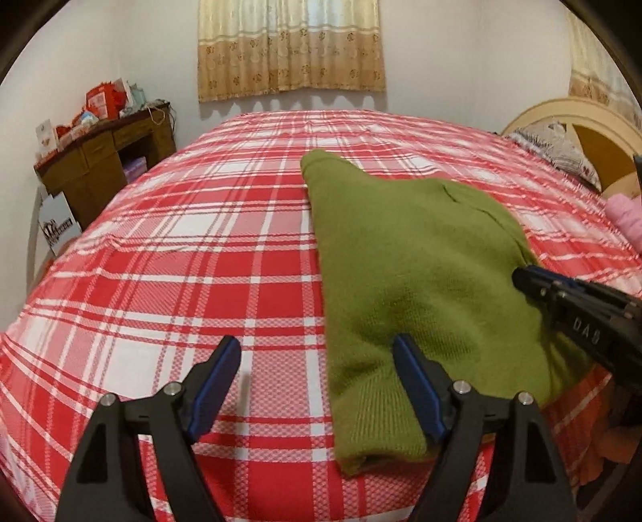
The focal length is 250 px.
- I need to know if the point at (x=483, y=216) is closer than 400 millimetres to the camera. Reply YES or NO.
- YES
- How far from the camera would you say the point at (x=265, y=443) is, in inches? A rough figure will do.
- That's 4 inches.
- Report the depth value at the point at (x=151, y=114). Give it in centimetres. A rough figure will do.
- 129 centimetres from the camera.
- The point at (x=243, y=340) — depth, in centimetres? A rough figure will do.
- Around 14 centimetres.
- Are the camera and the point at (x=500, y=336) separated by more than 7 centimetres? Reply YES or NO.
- YES
